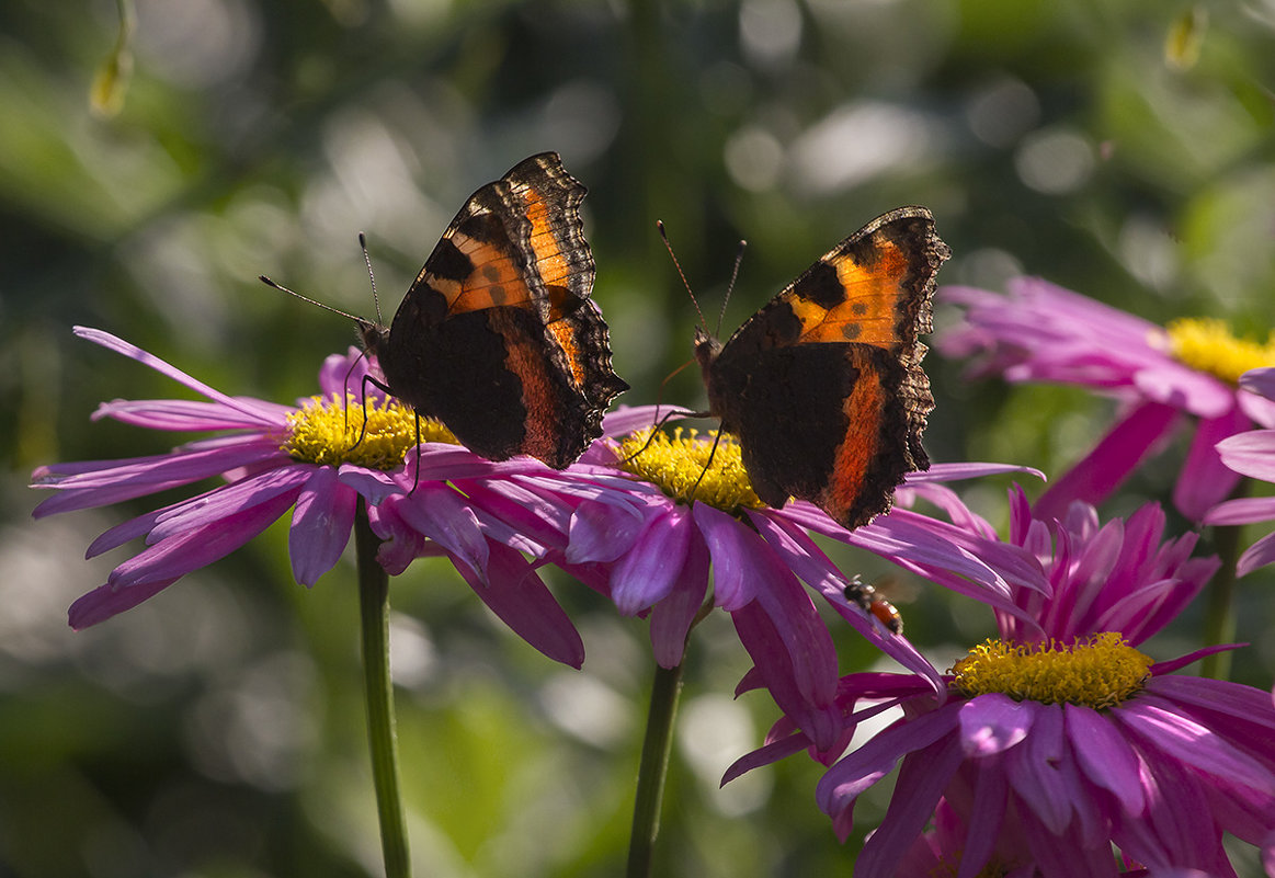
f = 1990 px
Which object is physically larger, the pink daisy flower at pixel (742, 555) or the yellow pollen disc at pixel (1055, 672)? Answer in a sentence. Answer: Between the pink daisy flower at pixel (742, 555) and the yellow pollen disc at pixel (1055, 672), the bigger item is the pink daisy flower.
How much distance separates the camera from the yellow pollen disc at pixel (1055, 672)? Answer in a sentence. Answer: The distance from the camera to the yellow pollen disc at pixel (1055, 672) comes out to 0.166 m.
So how far away from us is the pink daisy flower at pixel (742, 555) in this picture? Answer in a sentence. Answer: Along the camera's viewing axis, the pink daisy flower at pixel (742, 555) is 0.172 m out.
